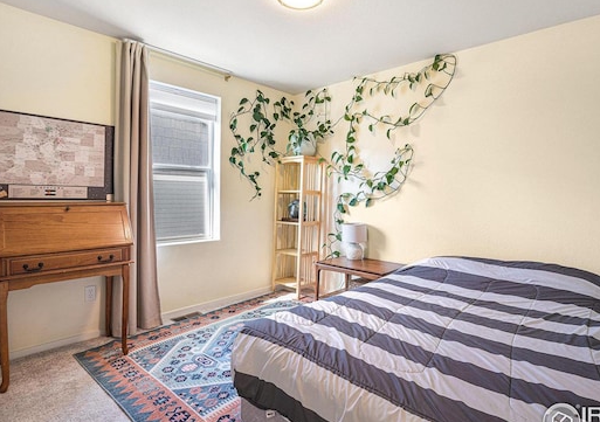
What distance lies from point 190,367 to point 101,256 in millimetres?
955

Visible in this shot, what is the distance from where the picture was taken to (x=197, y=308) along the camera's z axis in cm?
330

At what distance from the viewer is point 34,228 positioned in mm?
2128

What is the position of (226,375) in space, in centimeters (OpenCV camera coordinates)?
(-46, 104, 213)

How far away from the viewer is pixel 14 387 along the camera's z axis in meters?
2.01

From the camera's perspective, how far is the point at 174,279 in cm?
317

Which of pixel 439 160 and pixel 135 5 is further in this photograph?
pixel 439 160

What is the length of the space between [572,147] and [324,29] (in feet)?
6.39

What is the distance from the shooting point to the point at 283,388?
1308mm

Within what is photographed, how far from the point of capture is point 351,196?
361cm

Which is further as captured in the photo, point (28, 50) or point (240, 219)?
point (240, 219)

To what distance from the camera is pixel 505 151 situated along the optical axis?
8.40ft

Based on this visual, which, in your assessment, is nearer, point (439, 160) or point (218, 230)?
point (439, 160)

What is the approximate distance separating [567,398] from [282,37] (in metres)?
2.71

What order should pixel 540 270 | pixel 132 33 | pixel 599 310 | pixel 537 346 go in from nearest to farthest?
pixel 537 346 < pixel 599 310 < pixel 540 270 < pixel 132 33

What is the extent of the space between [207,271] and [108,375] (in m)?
1.37

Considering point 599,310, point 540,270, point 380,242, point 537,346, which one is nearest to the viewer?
point 537,346

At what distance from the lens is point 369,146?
345 centimetres

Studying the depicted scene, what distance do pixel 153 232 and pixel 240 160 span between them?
1207 millimetres

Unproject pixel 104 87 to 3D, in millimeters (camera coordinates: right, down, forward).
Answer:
(-1536, -977, 2717)

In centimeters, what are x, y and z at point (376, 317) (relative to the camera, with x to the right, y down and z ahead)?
(38, 53, 167)

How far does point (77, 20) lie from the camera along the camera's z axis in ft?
8.07

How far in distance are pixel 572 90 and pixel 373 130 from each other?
1603 mm
